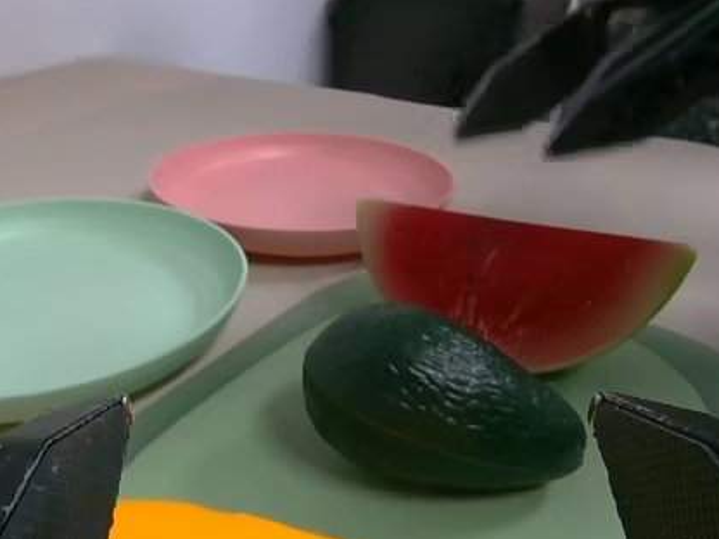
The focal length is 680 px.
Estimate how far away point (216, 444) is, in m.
0.24
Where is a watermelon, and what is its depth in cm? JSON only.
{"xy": [476, 282], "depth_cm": 27.1}
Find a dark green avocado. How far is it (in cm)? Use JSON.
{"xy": [413, 398], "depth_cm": 19.9}
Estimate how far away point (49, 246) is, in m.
0.37
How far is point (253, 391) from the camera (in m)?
0.27
